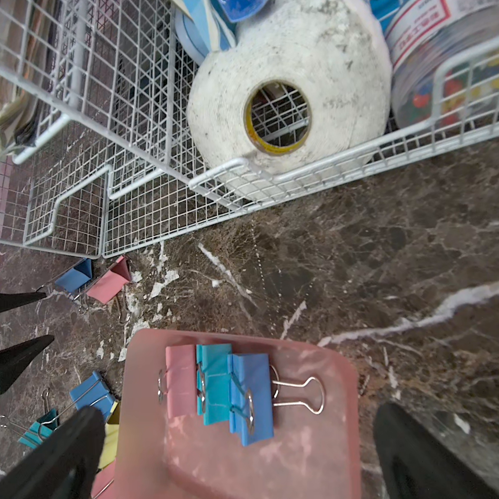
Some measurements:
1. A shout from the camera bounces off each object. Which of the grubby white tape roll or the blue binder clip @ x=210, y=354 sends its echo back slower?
the blue binder clip
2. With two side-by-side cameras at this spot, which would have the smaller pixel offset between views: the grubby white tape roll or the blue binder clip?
the blue binder clip
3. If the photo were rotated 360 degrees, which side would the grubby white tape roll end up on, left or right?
right
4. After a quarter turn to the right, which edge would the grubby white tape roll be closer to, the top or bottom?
bottom
